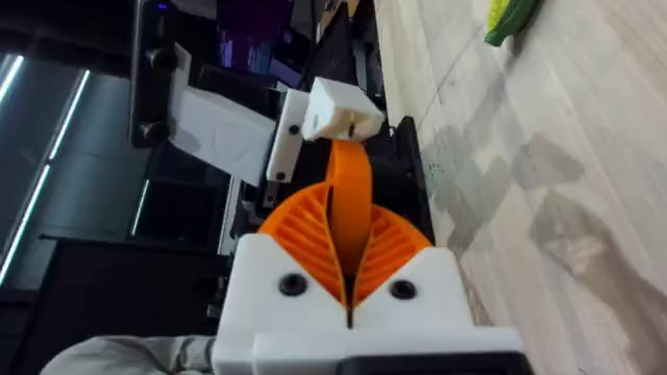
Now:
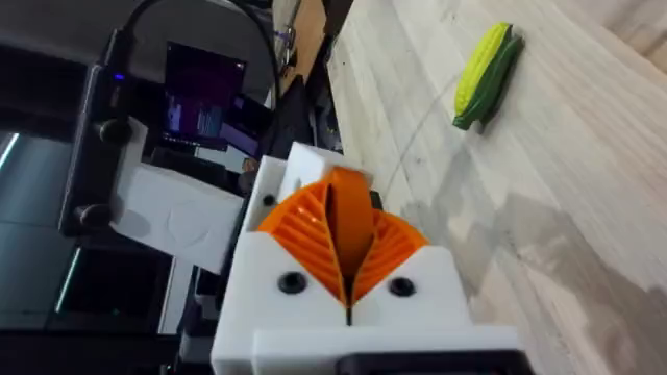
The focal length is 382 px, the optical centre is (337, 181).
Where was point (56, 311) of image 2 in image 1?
[132, 234]
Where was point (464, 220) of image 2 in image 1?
[489, 138]
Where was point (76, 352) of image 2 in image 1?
[150, 265]
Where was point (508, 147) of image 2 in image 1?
[537, 62]
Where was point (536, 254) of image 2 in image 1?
[550, 165]
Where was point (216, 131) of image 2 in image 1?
[266, 67]
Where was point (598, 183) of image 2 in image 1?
[618, 92]
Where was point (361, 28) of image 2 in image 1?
out of view
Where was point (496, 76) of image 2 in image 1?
out of view
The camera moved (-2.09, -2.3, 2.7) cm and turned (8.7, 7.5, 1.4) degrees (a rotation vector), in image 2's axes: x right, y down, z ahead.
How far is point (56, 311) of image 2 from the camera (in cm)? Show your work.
Same point in image 1: (132, 234)
Lens distortion: small
Without the rotation = (132, 234) rotated by (-8.7, -7.5, -1.4) degrees = (55, 309)
Disparity in y = 309 - 311 = -2 px, too small to triangulate
Depth by eye ≈ 349.0 cm
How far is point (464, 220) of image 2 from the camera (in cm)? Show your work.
Same point in image 1: (489, 138)
Lens distortion: small
Without the rotation = (489, 138) rotated by (-8.7, -7.5, -1.4) degrees = (433, 194)
Disparity in x = 433 - 464 = -31 px
Pixels from centre = 433 - 337 = 96 px
Depth = (focal length · move right - pixels from centre · move ahead) / disparity = (382 · (-2.09) - 96 · 2.7) / (-31) = (-798.38 - 259.2) / (-31) = -1057.58 / (-31) = 34.1 cm
